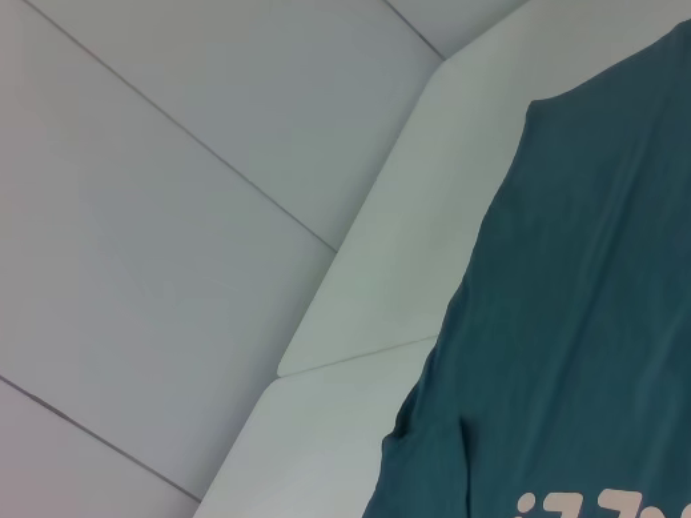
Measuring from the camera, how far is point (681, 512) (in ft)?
1.34

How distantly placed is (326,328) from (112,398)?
268mm

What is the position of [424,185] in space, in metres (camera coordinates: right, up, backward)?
(0.097, 0.091, -1.002)

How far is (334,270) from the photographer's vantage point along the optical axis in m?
1.08

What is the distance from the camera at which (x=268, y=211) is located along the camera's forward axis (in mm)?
1080

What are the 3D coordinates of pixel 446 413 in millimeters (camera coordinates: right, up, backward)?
(80, -123, -638)

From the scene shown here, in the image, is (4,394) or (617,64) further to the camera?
(4,394)

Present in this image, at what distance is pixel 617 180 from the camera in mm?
651

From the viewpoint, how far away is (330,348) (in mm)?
922

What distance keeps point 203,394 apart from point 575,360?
57.9cm

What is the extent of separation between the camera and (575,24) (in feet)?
3.04

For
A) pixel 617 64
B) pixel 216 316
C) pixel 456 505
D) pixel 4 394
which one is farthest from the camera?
pixel 216 316

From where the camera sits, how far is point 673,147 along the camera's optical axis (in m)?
0.62

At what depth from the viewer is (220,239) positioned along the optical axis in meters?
1.04

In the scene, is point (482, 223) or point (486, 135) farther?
point (486, 135)

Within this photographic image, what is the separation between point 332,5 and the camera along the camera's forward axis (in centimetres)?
115.0

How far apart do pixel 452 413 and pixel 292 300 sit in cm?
48.4

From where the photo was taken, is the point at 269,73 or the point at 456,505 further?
the point at 269,73

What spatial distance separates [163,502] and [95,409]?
0.465 ft

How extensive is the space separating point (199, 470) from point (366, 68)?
0.60 metres

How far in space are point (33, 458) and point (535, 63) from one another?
2.403ft

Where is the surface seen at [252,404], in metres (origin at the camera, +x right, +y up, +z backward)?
(-0.120, -0.188, -1.037)

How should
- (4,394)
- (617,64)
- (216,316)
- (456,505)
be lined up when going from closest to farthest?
1. (456,505)
2. (617,64)
3. (4,394)
4. (216,316)
